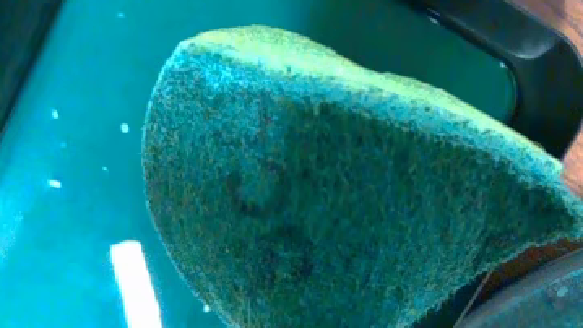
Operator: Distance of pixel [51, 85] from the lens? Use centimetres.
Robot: Somewhere near 20.7 cm.
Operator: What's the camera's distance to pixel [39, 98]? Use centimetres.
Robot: Maybe 20.7 cm.
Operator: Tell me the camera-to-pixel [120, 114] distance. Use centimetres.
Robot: 21.0 cm.
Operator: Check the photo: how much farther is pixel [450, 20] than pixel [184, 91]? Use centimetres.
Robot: by 12.0 cm
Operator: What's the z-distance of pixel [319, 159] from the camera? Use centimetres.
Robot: Depth: 7.3 cm.
